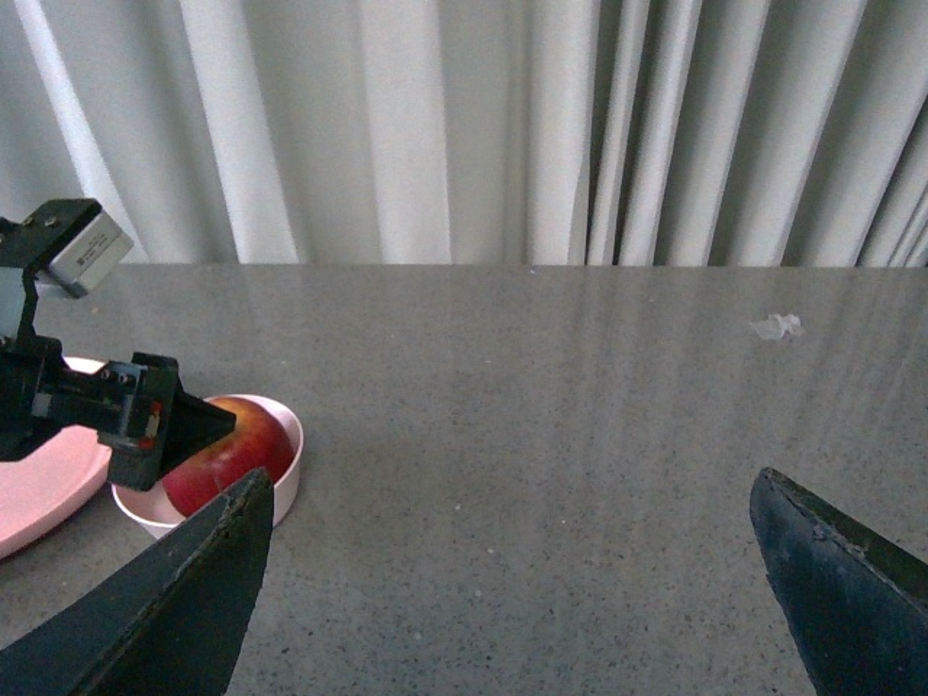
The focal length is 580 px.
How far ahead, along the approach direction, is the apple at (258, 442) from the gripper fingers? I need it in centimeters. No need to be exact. ~21 cm
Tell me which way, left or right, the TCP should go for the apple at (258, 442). left
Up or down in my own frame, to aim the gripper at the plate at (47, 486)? down
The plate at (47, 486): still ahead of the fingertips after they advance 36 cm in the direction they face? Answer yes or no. no
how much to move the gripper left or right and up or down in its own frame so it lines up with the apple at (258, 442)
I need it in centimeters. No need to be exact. 14 cm left and 16 cm down
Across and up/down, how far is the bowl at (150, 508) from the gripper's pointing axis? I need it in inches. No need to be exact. 8 in left and 8 in down
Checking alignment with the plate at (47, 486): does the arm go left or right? left
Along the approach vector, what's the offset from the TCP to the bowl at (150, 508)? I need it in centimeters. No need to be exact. ~19 cm
